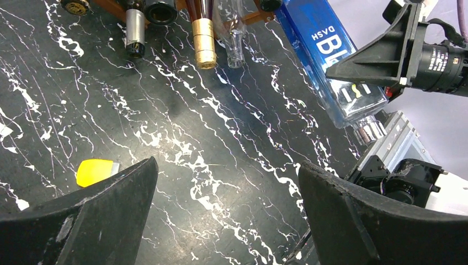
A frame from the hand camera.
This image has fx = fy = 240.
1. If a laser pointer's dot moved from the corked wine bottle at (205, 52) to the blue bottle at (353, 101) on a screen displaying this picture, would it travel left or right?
Right.
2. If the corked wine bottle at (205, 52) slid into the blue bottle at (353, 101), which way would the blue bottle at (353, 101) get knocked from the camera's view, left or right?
Right.
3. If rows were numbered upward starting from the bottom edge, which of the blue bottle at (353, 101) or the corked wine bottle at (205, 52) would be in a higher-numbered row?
The corked wine bottle.
